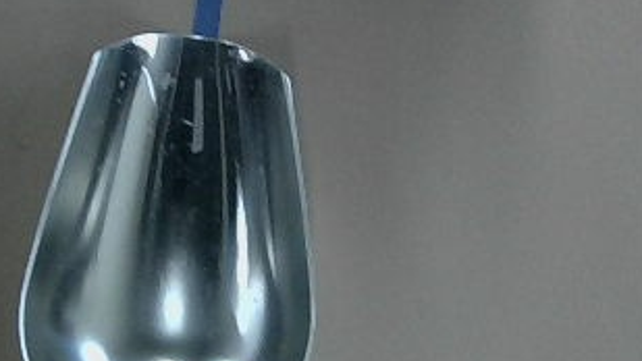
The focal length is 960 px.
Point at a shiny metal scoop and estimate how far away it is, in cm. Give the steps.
Location: (167, 295)
Edge pixels: (23, 298), (307, 354)
Size in pixels = √((307 - 23)² + (354 - 298)²) = 289 px
Physical size ≈ 9.9 cm
Depth = focal length · physical size / size in pixels = 960 · 9.9 / 289 = 32.9 cm
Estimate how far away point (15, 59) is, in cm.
36.0
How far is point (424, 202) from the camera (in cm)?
36.2
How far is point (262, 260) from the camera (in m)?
0.335
